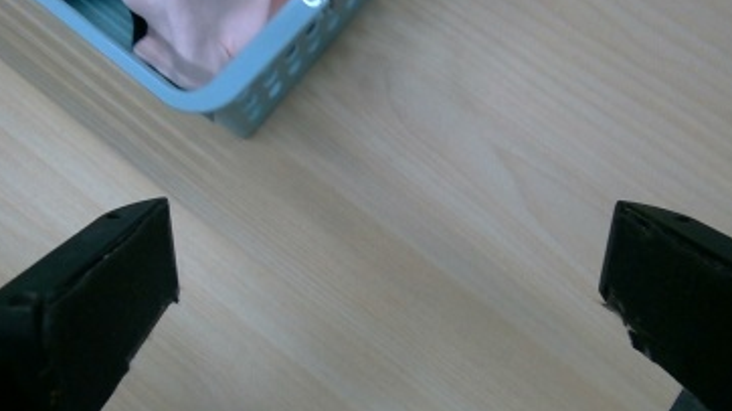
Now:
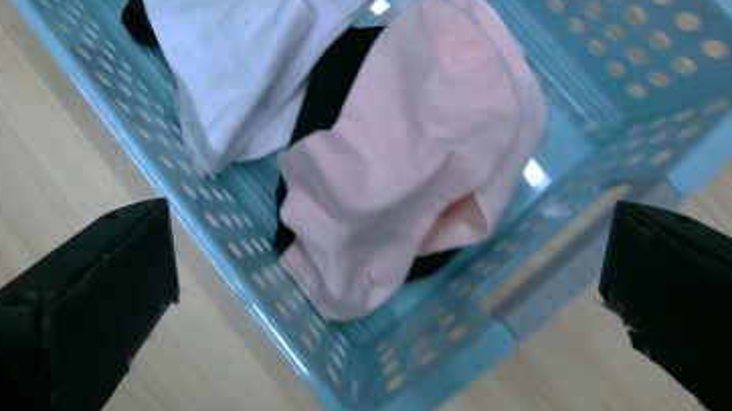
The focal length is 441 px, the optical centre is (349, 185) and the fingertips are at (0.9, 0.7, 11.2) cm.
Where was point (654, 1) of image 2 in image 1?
out of view
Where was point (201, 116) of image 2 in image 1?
out of view
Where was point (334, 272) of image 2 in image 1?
[180, 31]
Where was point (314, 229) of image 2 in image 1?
out of view
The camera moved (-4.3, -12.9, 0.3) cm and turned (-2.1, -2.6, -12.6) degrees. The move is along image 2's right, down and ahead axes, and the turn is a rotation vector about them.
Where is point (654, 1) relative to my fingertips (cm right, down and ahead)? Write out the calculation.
Match in image 1: out of view, so can't triangulate
Estimated depth ≈ 18.2 cm
Right of the camera ≈ 12.7 cm
Down from the camera ≈ -7.7 cm
Offset = (right, down, depth) - fingertips = (12.7, -7.7, 18.2) - (0.9, 0.7, 11.2) = (11.8, -8.4, 7.0) cm
If I closed now, would that point be between the fingertips? no
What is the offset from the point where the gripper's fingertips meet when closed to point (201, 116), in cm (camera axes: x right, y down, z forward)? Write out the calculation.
Match in image 1: out of view, so can't triangulate
Estimated depth ≈ 21.2 cm
Right of the camera = (x - centre x) × depth / focal length = (201 - 349) × 21.2 / 441 = -7.1 cm
Down from the camera = (y - centre y) × depth / focal length = (116 - 185) × 21.2 / 441 = -3.3 cm
Offset = (right, down, depth) - fingertips = (-7.1, -3.3, 21.2) - (0.9, 0.7, 11.2) = (-8.0, -4.0, 10.0) cm
If I closed now, would that point be between the fingertips? no
